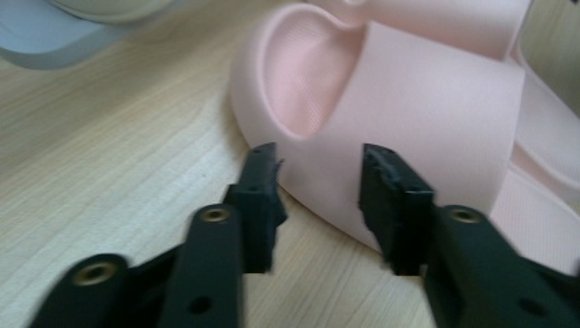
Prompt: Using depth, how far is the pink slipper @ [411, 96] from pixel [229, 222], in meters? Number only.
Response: 0.103

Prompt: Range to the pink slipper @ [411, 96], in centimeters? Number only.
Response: 13.2

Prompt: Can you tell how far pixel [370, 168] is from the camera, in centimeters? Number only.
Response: 9.7

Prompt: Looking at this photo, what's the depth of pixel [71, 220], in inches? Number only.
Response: 5.1

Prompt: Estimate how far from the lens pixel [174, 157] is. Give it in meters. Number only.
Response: 0.154

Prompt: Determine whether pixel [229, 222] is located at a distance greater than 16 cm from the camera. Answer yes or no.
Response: No.

